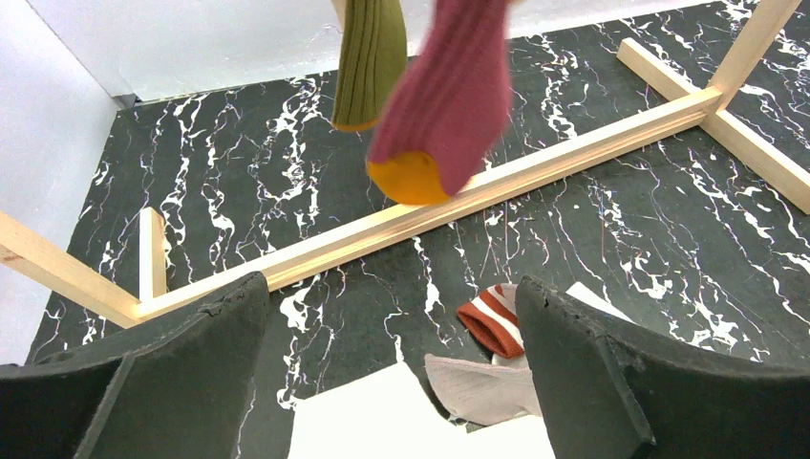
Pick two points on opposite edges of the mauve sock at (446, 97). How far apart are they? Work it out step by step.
Actual span ≈ 6.7 cm
Edges: (402, 76), (505, 126)
Span in the image = √((505 - 402)² + (126 - 76)²) = 114 px
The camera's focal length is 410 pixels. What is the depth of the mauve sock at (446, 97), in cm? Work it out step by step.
Depth = focal length · actual span / span in the image = 410 · 6.7 / 114 = 24.1 cm
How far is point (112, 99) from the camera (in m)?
0.591
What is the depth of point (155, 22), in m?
0.517
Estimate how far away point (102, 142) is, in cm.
54.2
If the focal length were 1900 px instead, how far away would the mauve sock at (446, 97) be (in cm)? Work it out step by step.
Depth = focal length · actual span / span in the image = 1900 · 6.7 / 114 = 111.7 cm
